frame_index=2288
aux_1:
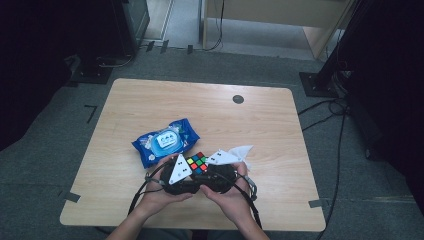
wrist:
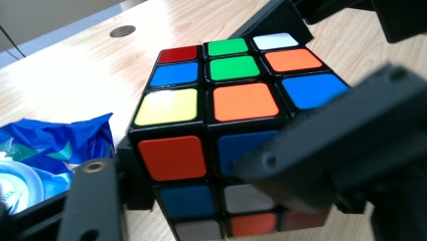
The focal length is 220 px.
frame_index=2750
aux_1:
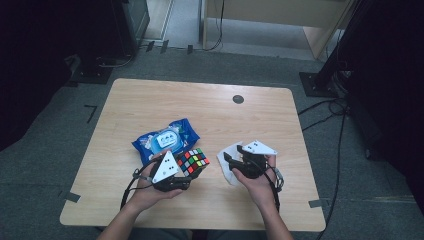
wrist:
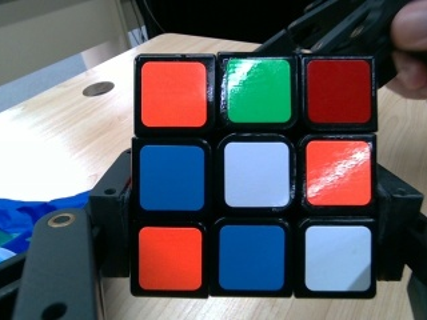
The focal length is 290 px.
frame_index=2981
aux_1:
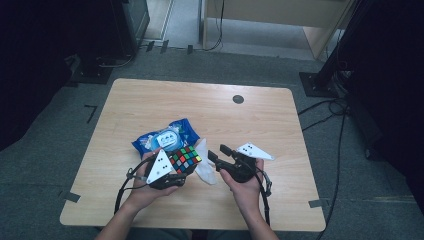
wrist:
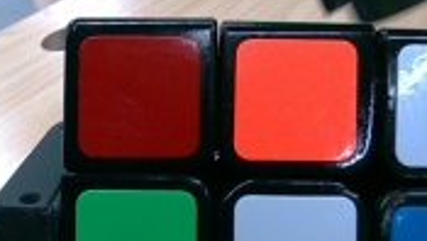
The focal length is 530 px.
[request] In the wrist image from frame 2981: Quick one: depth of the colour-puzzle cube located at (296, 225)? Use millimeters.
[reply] The colour-puzzle cube located at (296, 225) sits 71 millimetres from the camera.
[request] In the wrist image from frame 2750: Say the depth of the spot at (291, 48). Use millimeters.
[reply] The camera is separated from the spot at (291, 48) by 222 millimetres.
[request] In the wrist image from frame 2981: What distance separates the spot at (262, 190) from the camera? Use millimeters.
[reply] The picture puts the spot at (262, 190) at a depth of 71 millimetres.
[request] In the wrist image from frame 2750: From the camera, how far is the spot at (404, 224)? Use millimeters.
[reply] The distance from the camera to the spot at (404, 224) comes out to 73 millimetres.
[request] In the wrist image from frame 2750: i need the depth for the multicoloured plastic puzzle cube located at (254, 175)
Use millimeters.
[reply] The multicoloured plastic puzzle cube located at (254, 175) has a depth from the camera of 72 millimetres.
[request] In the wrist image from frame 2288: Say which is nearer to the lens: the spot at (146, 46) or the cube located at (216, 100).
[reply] Comparing the spot at (146, 46) and the cube located at (216, 100), the smaller distance from the camera belongs to the cube located at (216, 100).
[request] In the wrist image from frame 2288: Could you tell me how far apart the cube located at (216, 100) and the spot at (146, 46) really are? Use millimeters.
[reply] Taking depth into account, the cube located at (216, 100) and the spot at (146, 46) are 341 millimetres apart.
